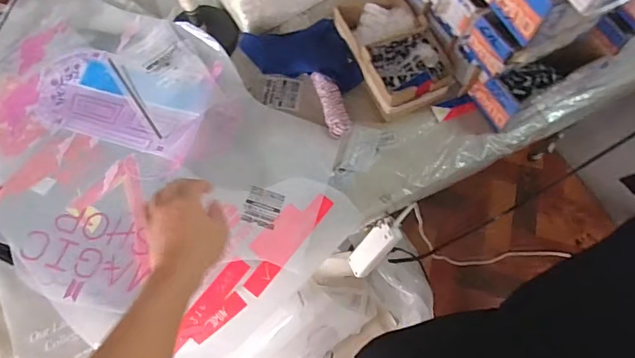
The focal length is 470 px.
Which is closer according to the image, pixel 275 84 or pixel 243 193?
pixel 243 193

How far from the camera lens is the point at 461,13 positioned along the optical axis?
0.610 meters

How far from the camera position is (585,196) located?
145.3cm

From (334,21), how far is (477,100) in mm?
245

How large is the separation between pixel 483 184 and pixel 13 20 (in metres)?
1.347

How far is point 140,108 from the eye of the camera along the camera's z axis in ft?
2.312

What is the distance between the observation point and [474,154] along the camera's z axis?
0.668 m

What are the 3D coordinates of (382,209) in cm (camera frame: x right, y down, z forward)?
(9.1, 4.2, 65.1)

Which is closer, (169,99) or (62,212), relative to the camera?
(62,212)

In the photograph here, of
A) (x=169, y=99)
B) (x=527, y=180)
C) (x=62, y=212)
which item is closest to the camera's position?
(x=62, y=212)

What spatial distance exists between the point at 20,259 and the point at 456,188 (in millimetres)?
1295

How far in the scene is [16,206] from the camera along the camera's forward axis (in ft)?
2.109

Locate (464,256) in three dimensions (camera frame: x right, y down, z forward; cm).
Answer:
(45.0, 23.7, 143.4)

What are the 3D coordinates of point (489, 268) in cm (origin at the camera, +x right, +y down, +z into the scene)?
(47.3, 24.7, 128.6)

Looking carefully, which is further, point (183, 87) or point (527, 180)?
point (527, 180)

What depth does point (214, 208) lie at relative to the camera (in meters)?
0.565

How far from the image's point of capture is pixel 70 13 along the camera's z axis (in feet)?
2.526

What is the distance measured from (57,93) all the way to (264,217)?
389mm

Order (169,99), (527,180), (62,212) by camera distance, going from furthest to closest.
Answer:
(527,180) → (169,99) → (62,212)

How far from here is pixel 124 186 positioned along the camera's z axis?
653 millimetres

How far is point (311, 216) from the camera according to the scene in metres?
0.639

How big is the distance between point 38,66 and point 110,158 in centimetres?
21.3

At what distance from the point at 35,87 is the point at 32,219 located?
0.226 m
